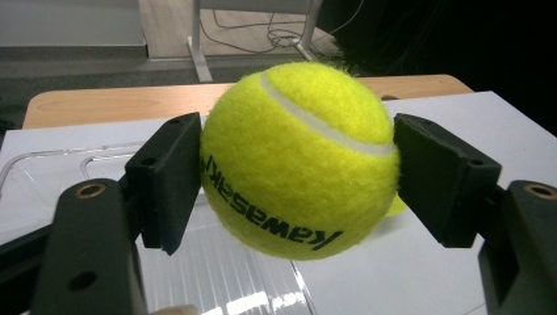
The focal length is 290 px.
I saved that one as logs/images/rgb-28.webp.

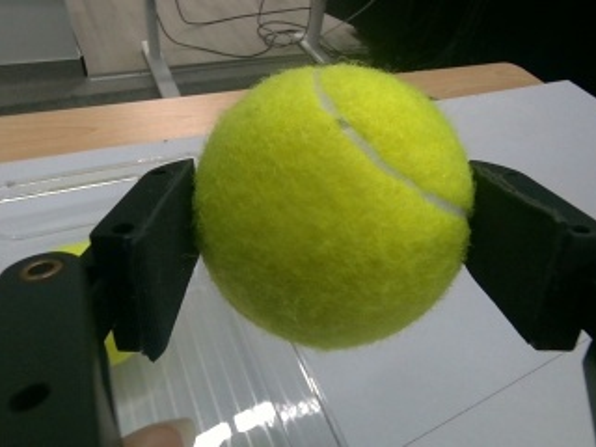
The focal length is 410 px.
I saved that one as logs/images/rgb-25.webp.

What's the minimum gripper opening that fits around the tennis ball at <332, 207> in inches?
approx. 3 in
